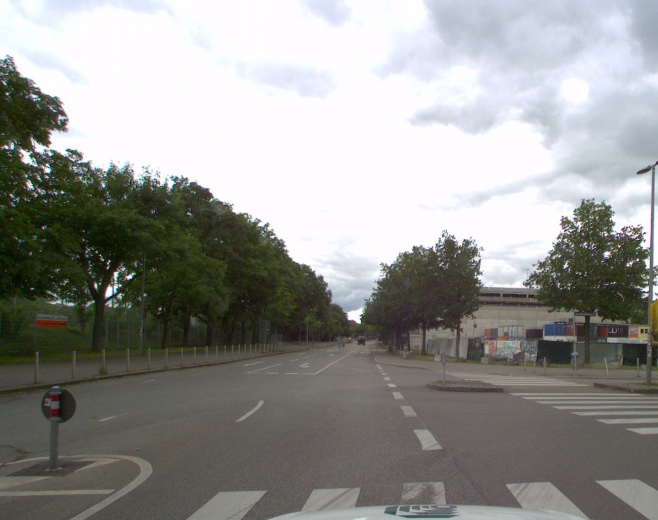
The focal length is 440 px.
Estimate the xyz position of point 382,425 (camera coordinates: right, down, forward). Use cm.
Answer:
(97, 293, 765)

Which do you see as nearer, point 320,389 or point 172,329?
point 320,389

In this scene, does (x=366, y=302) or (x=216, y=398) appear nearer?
(x=216, y=398)

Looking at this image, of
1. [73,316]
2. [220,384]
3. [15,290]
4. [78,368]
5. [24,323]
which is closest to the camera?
[220,384]

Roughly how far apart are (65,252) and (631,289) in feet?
108

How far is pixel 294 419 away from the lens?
8.60 m

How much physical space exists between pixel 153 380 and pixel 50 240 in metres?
10.4

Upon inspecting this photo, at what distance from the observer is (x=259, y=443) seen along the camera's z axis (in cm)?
660

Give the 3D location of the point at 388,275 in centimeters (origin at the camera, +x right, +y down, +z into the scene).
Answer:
(748, 174, 5331)

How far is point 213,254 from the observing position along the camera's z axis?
45.1 m

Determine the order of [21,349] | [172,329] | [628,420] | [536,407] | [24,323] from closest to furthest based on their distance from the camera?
1. [628,420]
2. [536,407]
3. [21,349]
4. [24,323]
5. [172,329]

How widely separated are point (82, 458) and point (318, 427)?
3337 millimetres

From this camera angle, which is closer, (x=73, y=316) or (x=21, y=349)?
(x=21, y=349)

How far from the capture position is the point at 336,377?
1834cm

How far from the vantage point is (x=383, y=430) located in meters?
7.22

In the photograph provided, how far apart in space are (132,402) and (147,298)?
28.5 metres

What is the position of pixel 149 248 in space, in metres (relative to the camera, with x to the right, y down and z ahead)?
(-9.72, -0.41, 27.90)

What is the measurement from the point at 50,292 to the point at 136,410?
1597cm

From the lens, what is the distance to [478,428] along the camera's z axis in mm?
6981

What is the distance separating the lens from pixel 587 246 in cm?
2767

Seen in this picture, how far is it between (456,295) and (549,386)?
818 inches

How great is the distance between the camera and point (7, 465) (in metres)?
5.91

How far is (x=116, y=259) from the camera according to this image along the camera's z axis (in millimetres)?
30390
